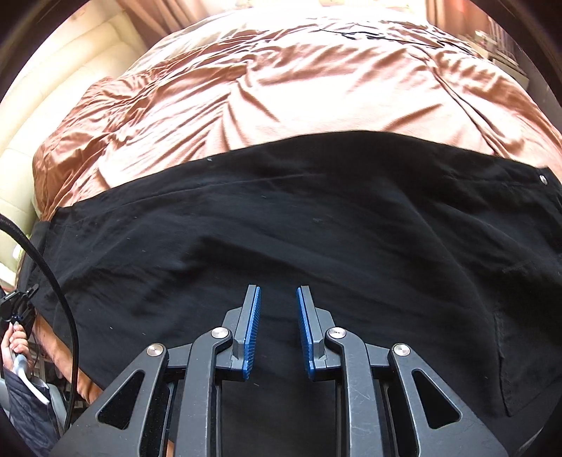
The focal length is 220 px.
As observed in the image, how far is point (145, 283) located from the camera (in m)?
0.158

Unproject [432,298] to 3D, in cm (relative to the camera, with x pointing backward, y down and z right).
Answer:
(-11.6, 3.6, 10.2)

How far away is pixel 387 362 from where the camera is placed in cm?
6.5

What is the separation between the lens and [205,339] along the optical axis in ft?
0.246

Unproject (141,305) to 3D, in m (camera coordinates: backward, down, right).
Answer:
(-0.153, 0.050, -0.108)

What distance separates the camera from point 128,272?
0.550ft

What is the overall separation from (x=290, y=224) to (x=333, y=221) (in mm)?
30

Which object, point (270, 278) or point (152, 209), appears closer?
point (270, 278)

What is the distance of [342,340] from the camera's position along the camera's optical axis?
0.075 meters

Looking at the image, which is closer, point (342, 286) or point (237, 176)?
point (342, 286)

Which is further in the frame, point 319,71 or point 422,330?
point 319,71

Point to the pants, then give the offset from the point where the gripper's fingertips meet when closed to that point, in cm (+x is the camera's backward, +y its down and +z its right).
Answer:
[281,218], offset (-2.9, -5.4, 0.3)

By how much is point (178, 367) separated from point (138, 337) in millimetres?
110

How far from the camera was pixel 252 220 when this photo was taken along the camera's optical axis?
0.527ft

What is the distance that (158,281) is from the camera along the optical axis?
0.155m

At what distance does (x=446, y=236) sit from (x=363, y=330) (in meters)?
0.089

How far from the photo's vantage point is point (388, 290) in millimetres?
126

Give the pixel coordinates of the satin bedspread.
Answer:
(281, 88)

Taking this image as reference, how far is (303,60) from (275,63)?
5.2 cm
